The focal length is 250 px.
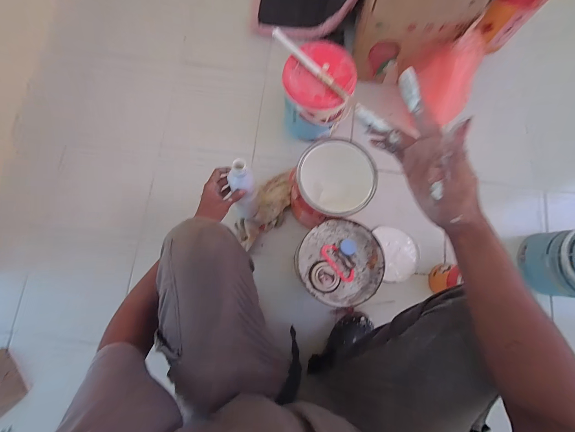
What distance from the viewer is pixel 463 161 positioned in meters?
0.233

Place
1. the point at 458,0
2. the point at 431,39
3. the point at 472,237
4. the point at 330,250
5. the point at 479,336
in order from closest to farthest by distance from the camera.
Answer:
the point at 472,237 < the point at 479,336 < the point at 330,250 < the point at 458,0 < the point at 431,39

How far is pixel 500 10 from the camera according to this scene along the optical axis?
70.5cm

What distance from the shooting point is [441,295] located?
409 millimetres

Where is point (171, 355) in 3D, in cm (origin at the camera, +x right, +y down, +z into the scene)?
(-16.4, 19.7, 35.2)

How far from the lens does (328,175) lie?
0.636 m

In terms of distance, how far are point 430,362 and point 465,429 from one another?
97 mm

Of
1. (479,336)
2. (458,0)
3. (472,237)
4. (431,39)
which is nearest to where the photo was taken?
(472,237)

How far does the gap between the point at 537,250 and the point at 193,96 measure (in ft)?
3.869

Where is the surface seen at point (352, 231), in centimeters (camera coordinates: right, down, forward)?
(13.5, 3.2, 51.7)

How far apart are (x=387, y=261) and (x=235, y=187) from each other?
49.0cm

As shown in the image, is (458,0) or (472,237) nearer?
(472,237)

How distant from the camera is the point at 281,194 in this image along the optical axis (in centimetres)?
72.2

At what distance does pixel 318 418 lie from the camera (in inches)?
12.95

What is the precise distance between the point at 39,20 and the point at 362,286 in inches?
48.49

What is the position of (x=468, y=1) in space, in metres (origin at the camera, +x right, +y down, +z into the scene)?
(0.410, -0.484, 0.559)

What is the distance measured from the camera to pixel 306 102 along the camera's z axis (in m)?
0.620

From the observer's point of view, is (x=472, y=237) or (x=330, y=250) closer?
(x=472, y=237)

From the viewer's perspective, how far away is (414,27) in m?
0.609

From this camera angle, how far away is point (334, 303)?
49.0 centimetres

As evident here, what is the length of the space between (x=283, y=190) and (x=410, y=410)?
548 mm

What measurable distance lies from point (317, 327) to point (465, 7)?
34.28 inches

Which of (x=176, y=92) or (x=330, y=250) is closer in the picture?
(x=330, y=250)
